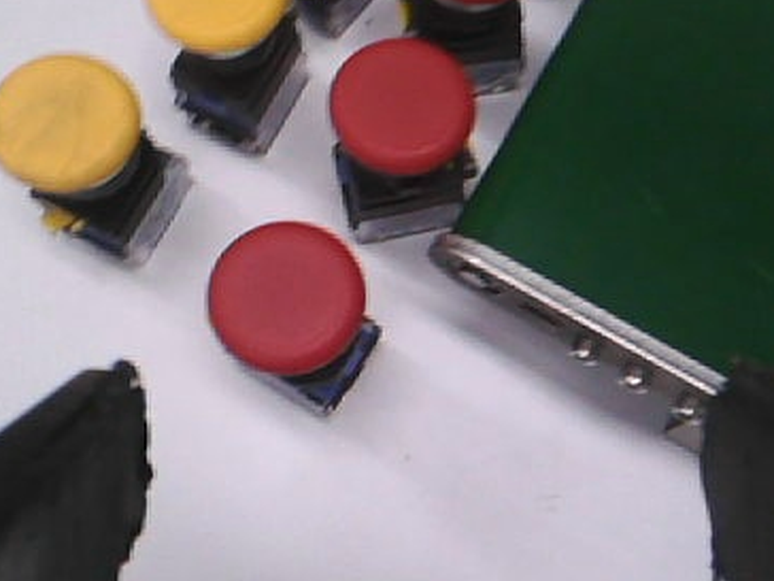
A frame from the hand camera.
If a sideways scanning beam hits the yellow button near 62,115 after the red button near 285,290, is it travelling toward the left or right?
Answer: Left
To move the view from the yellow button near 62,115 over to the red button near 285,290, should the camera pan right or left?
Answer: Right
Which of the red button near 285,290 or the yellow button near 62,115 survives longer if the picture is cropped downward from its top?
Answer: The red button
